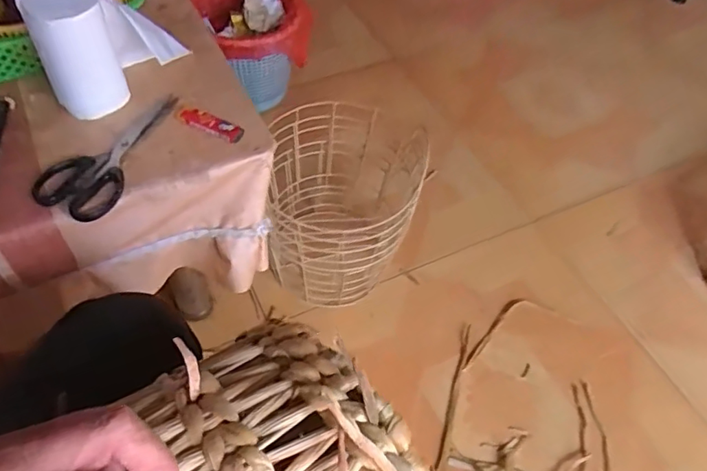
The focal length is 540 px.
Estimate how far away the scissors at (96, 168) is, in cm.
58.8
